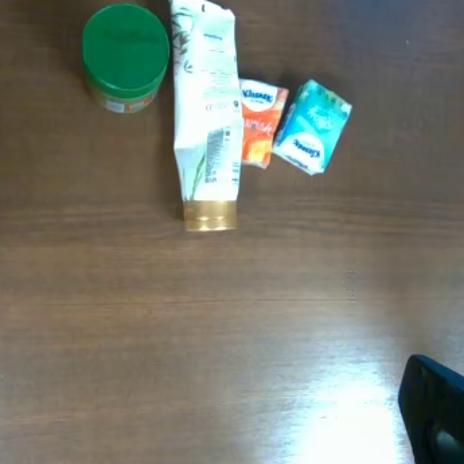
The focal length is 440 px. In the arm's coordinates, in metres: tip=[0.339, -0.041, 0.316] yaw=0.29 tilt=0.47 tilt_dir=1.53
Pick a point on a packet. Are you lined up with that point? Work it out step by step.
Packet: pixel (262, 97)
Spot straight below the gripper: (131, 259)
Gap right in the picture ≈ 0.119 m
Gap up in the picture ≈ 0.152 m
Picture right, in the arm's axes = (cos(yaw), sin(yaw)) = (cos(0.29), sin(0.29)) = (0.958, 0.286)
Picture up, in the arm's axes = (-sin(yaw), cos(yaw)) = (-0.286, 0.958)
Move = gap right × picture right + gap up × picture up = 0.119 × (0.958, 0.286) + 0.152 × (-0.286, 0.958) = (0.071, 0.180) m
Target = tip + move = (0.339, -0.041) + (0.071, 0.180) = (0.410, 0.139) m
Distance to move = √(0.071² + 0.180²) = 0.193 m
Lined up (within 0.02 m)? 0.193 ≥ 0.02, so no
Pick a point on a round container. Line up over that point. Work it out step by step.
Round container: pixel (125, 38)
Spot straight below the gripper: (131, 259)
Gap right in the picture ≈ -0.010 m
Gap up in the picture ≈ 0.174 m
Picture right, in the arm's axes = (cos(yaw), sin(yaw)) = (cos(0.29), sin(0.29)) = (0.958, 0.286)
Picture up, in the arm's axes = (-sin(yaw), cos(yaw)) = (-0.286, 0.958)
Move = gap right × picture right + gap up × picture up = -0.010 × (0.958, 0.286) + 0.174 × (-0.286, 0.958) = (-0.059, 0.164) m
Target = tip + move = (0.339, -0.041) + (-0.059, 0.164) = (0.280, 0.123) m
Distance to move = √((-0.059)² + 0.164²) = 0.174 m
Already lined up (within 0.02 m)? 0.174 ≥ 0.02, so no
